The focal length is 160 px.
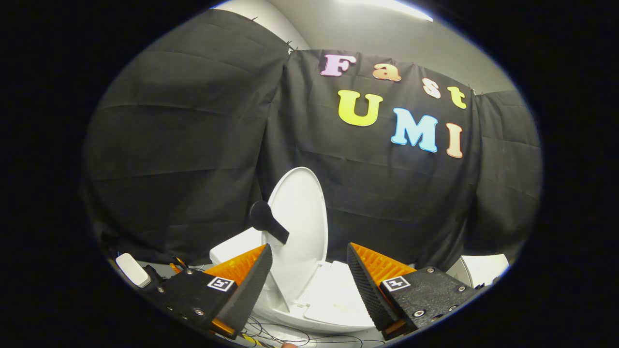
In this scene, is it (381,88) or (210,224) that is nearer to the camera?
(210,224)

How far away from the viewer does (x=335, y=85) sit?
108.1 centimetres

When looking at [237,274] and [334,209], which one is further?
[334,209]

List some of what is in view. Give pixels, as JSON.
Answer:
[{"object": "short black handle", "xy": [268, 222]}]

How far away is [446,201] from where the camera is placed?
91.5cm

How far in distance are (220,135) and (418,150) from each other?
133.2 cm

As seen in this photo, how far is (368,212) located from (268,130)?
39.69 inches

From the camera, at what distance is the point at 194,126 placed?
2.120ft

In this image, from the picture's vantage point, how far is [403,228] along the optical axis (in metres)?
0.995

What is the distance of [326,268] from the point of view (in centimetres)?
48.0

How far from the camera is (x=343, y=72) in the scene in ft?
3.506

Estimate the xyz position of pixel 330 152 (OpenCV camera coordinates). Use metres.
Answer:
(0.112, -0.225, 1.091)

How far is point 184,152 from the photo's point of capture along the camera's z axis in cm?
62.9

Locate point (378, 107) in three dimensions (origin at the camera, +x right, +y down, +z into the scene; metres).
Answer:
(0.487, -0.634, 1.012)

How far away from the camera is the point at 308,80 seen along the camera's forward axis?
111.1cm

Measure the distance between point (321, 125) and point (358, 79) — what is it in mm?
610

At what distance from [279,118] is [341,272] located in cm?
119.5

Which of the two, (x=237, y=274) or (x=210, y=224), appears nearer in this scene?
(x=237, y=274)
